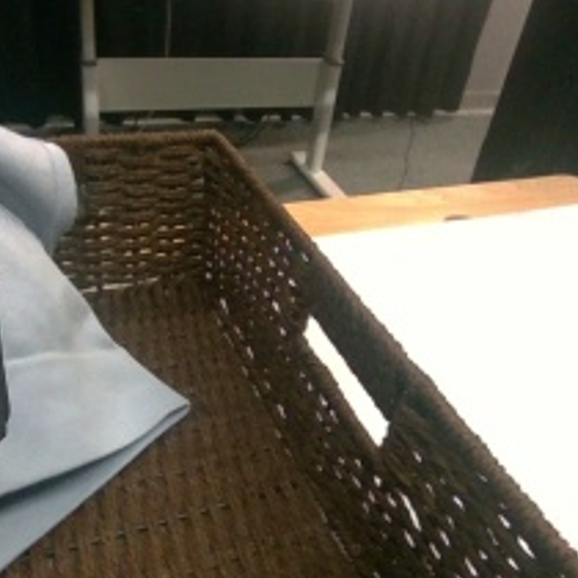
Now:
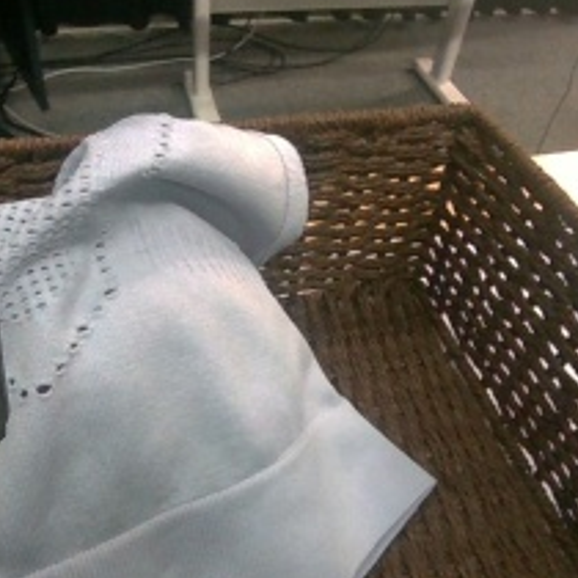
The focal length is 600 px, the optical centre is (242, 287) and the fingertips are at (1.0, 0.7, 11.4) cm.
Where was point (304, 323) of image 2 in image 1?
[106, 307]
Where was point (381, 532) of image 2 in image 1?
[138, 433]
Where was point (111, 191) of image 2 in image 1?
out of view
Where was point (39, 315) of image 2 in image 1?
out of view
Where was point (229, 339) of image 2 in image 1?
out of view
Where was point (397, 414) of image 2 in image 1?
[172, 365]
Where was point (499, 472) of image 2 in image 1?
[246, 400]
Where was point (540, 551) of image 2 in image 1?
[268, 449]
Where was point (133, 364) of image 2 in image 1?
out of view
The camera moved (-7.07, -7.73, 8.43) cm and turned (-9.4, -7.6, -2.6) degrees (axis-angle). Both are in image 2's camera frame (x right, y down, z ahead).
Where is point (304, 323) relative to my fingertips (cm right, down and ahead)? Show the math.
Match in image 1: (106, 307)
Lens distortion: small
With the camera's turn undone = (106, 307) rotated by (9.4, 7.6, 2.6) degrees = (189, 204)
Shift in y = 204 - 323 = -119 px
Pixels from centre = 204 - 287 = -83 px
Depth = (focal length × move down - pixels from centre × move ahead) / shift = (600 × (-7.73) - (-83) × 8.43) / (-119) = (-4638 - (-699.69)) / (-119) = -3938.31 / (-119) = 33.1 cm
Right of the camera = (x - centre x) × depth / focal length = (304 - 242) × 33.1 / 600 = 3.4 cm
Down from the camera = (y - centre y) × depth / focal length = (323 - 287) × 33.1 / 600 = 2.0 cm
Offset = (right, down, depth) - fingertips = (3.4, 2.0, 33.1) - (1.0, 0.7, 11.4) = (2.4, 1.3, 21.7) cm
Would closing now pinch that exact spot? no
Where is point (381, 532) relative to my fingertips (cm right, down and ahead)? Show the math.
Match in image 1: (138, 433)
Lens distortion: small
With the camera's turn undone = (138, 433) rotated by (9.4, 7.6, 2.6) degrees = (216, 328)
Shift in y = 328 - 532 = -204 px
Pixels from centre = 328 - 287 = 41 px
Depth = (focal length × move down - pixels from centre × move ahead) / shift = (600 × (-7.73) - 41 × 8.43) / (-204) = (-4638 - 345.63) / (-204) = -4983.63 / (-204) = 24.4 cm
Right of the camera = (x - centre x) × depth / focal length = (381 - 242) × 24.4 / 600 = 5.7 cm
Down from the camera = (y - centre y) × depth / focal length = (532 - 287) × 24.4 / 600 = 10.0 cm
Offset = (right, down, depth) - fingertips = (5.7, 10.0, 24.4) - (1.0, 0.7, 11.4) = (4.7, 9.3, 13.0) cm
Would closing now pinch that exact spot? no
